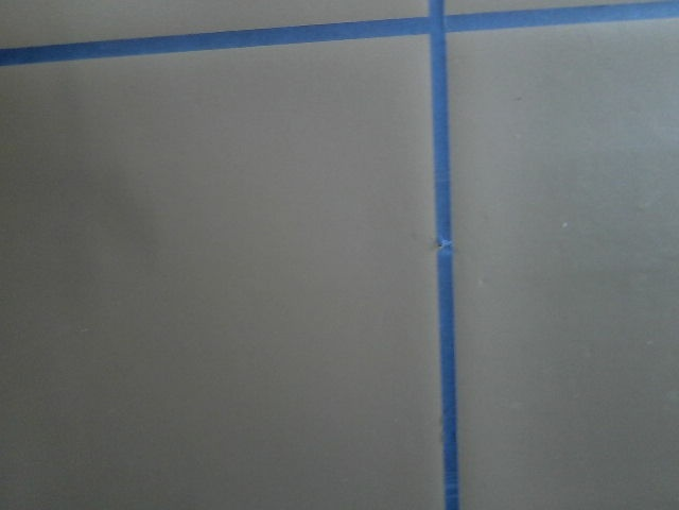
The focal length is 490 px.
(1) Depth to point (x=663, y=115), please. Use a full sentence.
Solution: Looking through the camera, point (x=663, y=115) is about 0.305 metres away.
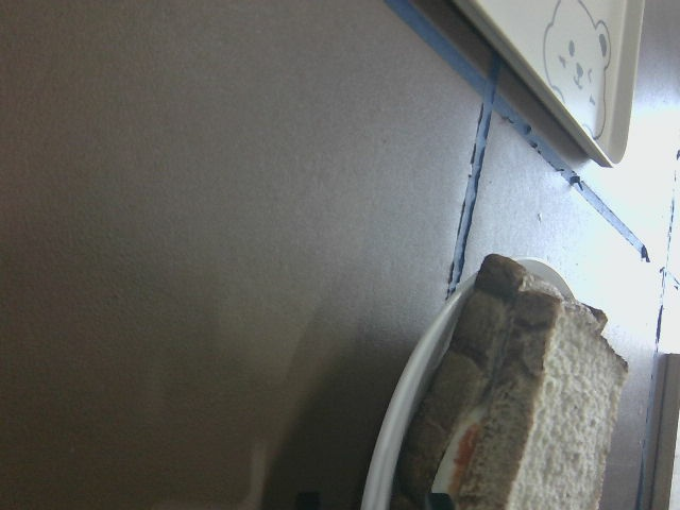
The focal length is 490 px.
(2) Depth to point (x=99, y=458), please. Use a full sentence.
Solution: Looking through the camera, point (x=99, y=458) is about 0.129 metres away.
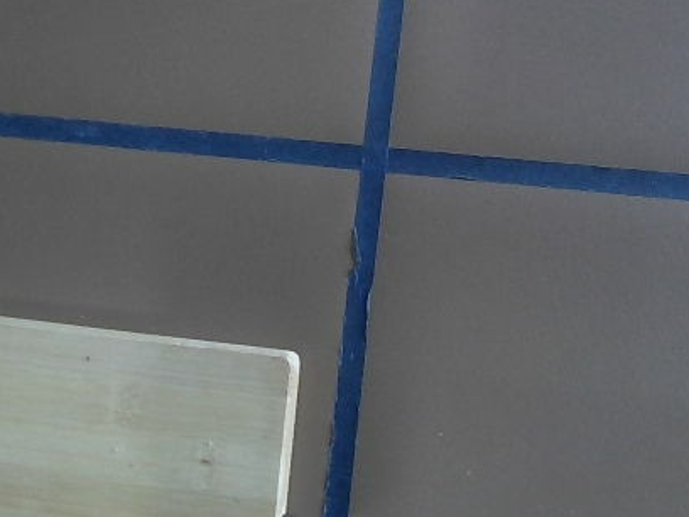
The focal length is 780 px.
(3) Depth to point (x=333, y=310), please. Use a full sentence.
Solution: Looking through the camera, point (x=333, y=310) is about 0.316 metres away.
